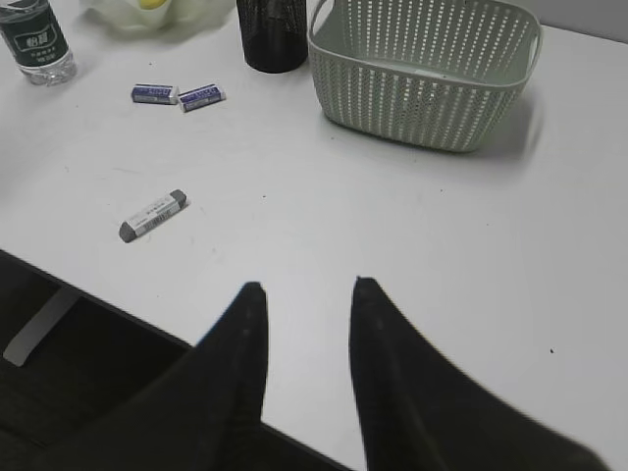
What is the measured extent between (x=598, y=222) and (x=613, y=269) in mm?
48

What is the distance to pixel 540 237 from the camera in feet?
1.342

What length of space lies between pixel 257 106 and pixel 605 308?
37.4 cm

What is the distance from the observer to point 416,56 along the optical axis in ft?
1.803

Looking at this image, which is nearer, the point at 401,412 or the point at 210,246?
the point at 401,412

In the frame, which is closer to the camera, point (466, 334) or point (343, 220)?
point (466, 334)

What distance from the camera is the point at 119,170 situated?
0.465 meters

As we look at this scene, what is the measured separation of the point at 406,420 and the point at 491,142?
1.502 ft

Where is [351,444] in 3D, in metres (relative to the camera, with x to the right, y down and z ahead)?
(0.023, 0.147, 0.312)

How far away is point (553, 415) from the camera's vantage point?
32.1 centimetres

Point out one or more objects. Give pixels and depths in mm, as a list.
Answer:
- grey eraser [152,216]: 426 mm

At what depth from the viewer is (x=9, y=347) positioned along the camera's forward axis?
1.040 metres

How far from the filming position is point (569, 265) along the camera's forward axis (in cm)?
39.2

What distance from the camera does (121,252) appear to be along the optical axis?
0.407 meters

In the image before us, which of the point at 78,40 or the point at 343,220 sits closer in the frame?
the point at 343,220

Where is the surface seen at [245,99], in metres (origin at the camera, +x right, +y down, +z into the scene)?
(-0.077, -0.129, 0.529)

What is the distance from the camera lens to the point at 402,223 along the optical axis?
0.421 metres

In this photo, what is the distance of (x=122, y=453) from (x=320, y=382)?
0.967 ft
